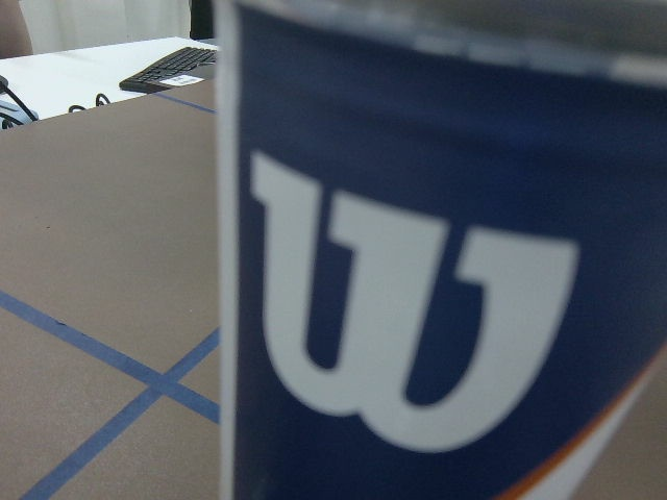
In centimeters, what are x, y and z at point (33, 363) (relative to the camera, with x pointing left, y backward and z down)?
(16.6, -26.7, 6.1)

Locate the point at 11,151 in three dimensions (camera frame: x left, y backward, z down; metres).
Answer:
(0.326, -0.488, -0.102)

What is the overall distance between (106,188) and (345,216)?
429 millimetres

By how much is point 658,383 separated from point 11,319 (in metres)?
0.41

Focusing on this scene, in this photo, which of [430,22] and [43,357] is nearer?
[430,22]

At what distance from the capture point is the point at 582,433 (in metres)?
0.10

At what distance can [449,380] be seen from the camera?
0.08 m

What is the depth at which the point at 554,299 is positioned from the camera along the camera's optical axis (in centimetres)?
7.4

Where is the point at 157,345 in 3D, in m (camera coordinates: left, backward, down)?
(0.105, -0.289, 0.056)

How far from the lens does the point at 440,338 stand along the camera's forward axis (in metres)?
0.07

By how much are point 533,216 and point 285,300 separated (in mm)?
43

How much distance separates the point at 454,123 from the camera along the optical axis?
0.241 feet

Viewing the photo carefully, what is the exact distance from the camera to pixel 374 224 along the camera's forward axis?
0.248 ft

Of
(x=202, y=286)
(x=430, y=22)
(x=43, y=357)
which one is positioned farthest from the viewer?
(x=202, y=286)

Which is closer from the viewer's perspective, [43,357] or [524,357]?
[524,357]

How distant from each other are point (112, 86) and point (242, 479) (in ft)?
3.68

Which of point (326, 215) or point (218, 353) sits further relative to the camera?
point (218, 353)

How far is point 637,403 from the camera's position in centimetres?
28.0

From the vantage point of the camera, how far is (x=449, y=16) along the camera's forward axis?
0.10 meters

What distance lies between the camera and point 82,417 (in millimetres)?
242

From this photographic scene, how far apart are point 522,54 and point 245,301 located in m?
0.06

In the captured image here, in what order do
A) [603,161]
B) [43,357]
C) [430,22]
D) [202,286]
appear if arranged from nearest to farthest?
[603,161]
[430,22]
[43,357]
[202,286]

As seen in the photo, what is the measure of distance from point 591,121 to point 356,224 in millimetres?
37
